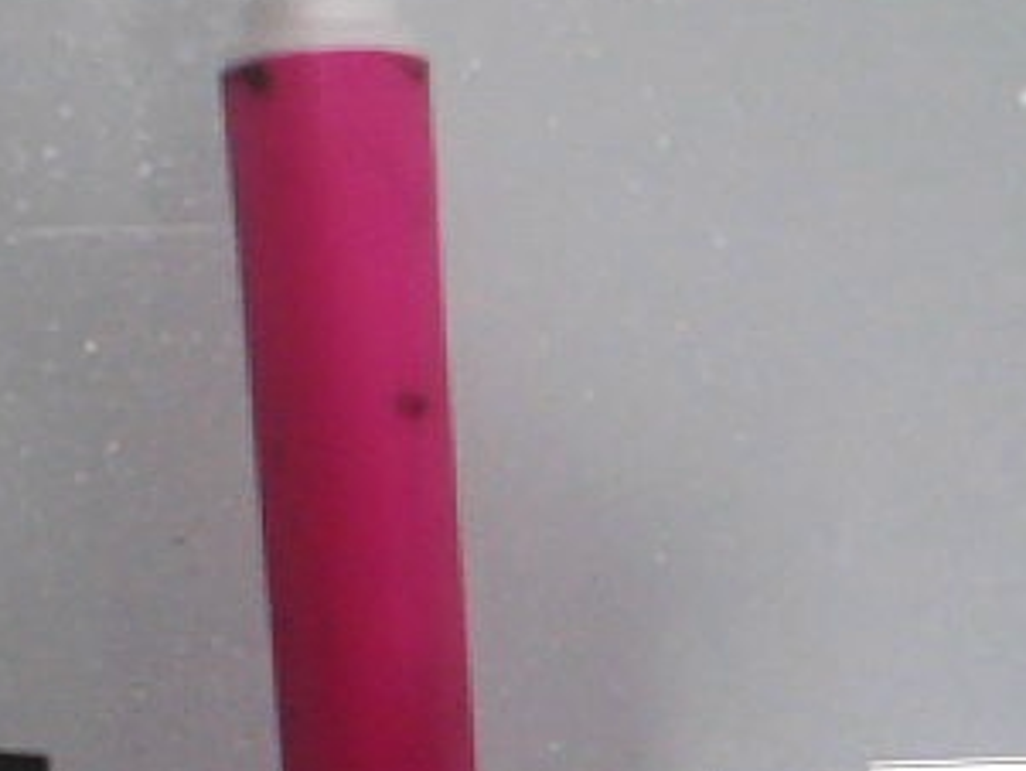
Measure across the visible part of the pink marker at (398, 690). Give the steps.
Physical size: about 1.5 cm
Opposite edges: (277, 700), (467, 685)
Size in pixels = sqrt((467 - 277)^2 + (700 - 685)^2) = 191 px
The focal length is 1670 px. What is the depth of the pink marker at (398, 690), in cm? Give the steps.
Depth = focal length * physical size / size in pixels = 1670 * 1.5 / 191 = 13.1 cm
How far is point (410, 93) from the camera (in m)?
0.123
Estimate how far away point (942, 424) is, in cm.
14.2
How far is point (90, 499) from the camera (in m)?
0.137
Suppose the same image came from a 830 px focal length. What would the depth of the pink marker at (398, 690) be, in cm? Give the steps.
Depth = focal length * physical size / size in pixels = 830 * 1.5 / 191 = 6.5 cm
